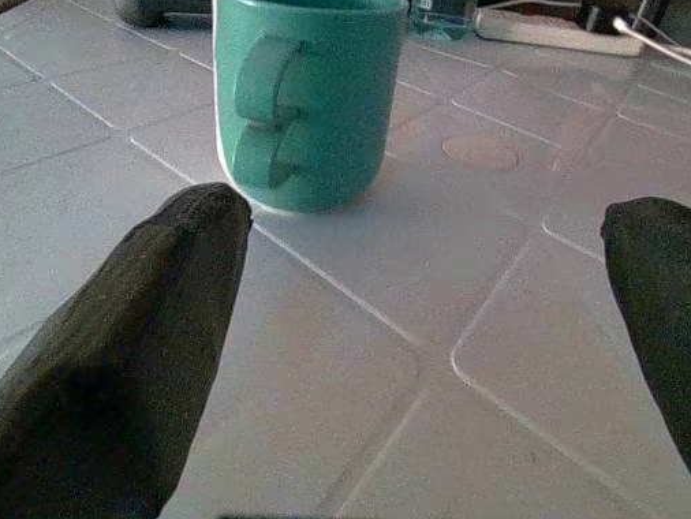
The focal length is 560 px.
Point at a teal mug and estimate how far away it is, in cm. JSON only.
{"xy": [307, 45], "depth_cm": 20.2}
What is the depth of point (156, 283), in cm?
6.6
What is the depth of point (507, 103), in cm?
43.0
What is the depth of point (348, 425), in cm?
16.0
